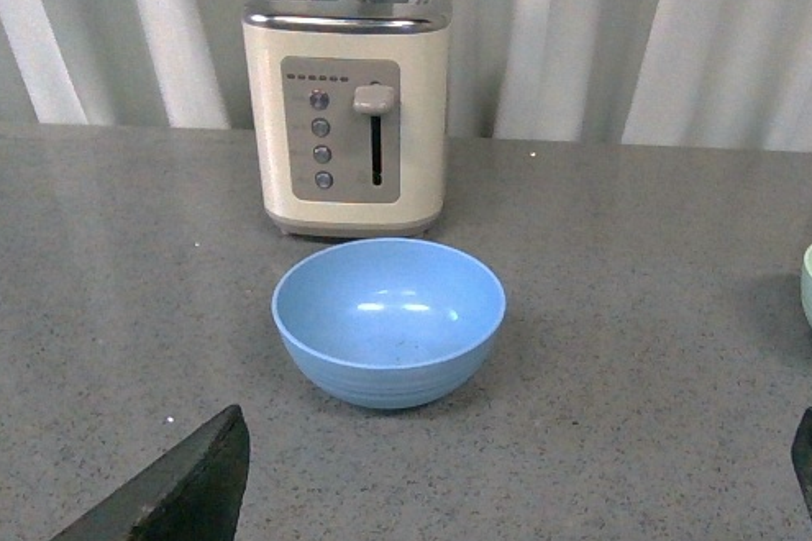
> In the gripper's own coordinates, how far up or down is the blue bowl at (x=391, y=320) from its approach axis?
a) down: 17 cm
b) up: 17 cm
a)
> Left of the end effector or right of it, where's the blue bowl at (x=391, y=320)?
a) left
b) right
a)
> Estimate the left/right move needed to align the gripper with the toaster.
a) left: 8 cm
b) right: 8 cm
a)
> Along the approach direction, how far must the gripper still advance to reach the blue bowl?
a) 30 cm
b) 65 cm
a)
